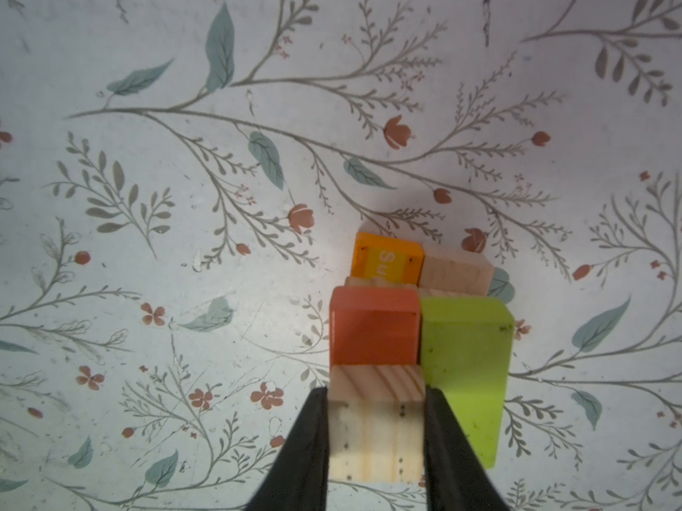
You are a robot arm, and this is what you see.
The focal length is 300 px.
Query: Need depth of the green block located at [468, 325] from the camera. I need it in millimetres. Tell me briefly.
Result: Approximately 96 mm.
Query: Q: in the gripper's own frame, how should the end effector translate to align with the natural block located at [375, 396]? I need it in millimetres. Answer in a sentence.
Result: 1 mm to the right and 11 mm up should do it.
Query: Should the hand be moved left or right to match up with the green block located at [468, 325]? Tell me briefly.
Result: Looks like right.
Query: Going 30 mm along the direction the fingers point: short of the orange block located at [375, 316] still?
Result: no
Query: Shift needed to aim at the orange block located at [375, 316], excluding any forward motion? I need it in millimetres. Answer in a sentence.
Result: Move 1 mm to the right and 24 mm up.
